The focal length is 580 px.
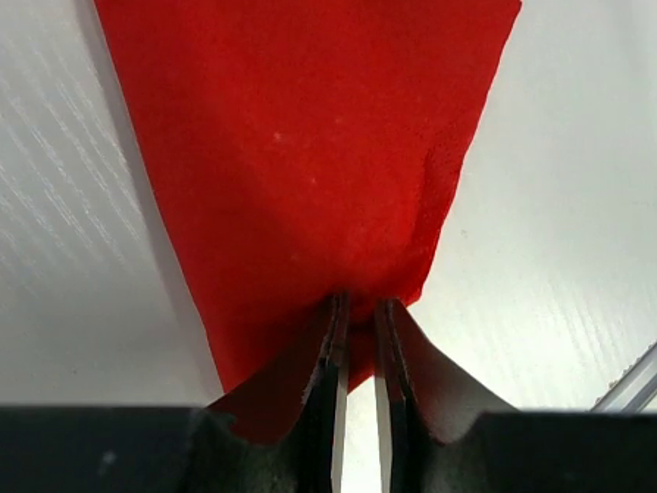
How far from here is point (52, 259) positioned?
124 millimetres

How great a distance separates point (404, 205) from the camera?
155 millimetres

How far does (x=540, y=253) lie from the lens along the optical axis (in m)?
0.19

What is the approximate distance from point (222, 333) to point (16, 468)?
0.11 m

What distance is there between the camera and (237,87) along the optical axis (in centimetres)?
12.9

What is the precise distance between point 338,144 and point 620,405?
0.17m

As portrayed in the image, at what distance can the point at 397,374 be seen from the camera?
0.313 ft

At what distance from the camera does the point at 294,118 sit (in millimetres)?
137

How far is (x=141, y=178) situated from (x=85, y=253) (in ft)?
0.07

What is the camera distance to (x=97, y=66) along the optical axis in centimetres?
12.0

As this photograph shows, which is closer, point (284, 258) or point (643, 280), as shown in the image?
point (284, 258)

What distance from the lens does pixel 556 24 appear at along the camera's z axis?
17.3cm

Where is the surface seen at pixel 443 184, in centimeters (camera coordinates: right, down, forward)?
(3.2, -1.7, 16.1)

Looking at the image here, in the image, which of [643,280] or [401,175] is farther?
[643,280]

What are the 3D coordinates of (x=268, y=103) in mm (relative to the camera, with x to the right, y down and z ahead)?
(-14, -33, 133)

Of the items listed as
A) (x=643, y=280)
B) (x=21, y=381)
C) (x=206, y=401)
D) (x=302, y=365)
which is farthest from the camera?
(x=643, y=280)

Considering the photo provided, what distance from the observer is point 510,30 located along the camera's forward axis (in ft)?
0.54

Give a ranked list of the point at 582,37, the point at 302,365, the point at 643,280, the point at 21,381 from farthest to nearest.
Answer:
the point at 643,280 > the point at 582,37 > the point at 21,381 > the point at 302,365

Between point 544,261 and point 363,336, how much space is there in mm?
76

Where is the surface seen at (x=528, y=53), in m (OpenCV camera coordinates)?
(0.061, -0.058, 0.170)

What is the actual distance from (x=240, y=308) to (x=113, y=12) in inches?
2.71

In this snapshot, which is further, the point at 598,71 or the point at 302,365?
the point at 598,71

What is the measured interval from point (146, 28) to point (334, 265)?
0.07 m
